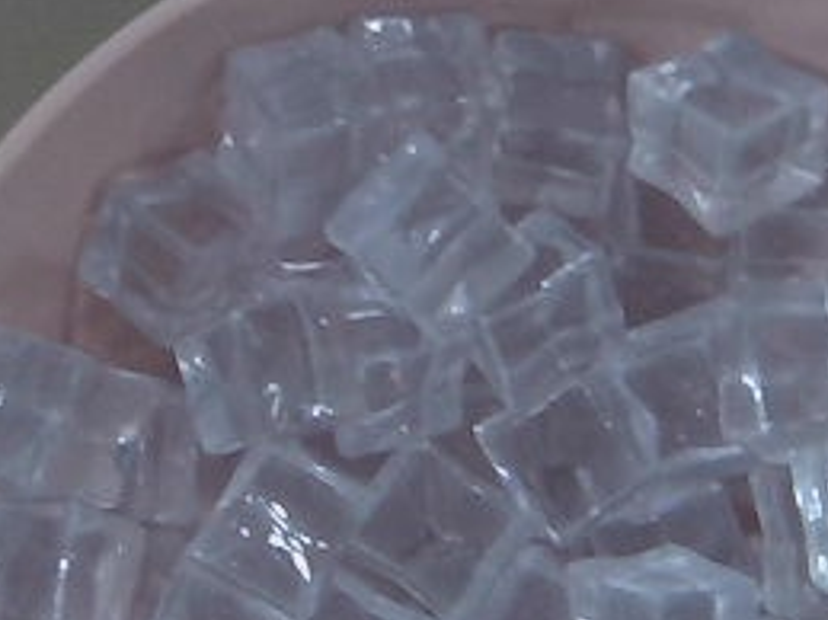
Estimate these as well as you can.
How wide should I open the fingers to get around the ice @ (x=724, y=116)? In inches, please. 1.2
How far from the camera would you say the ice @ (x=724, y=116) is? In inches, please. 8.9
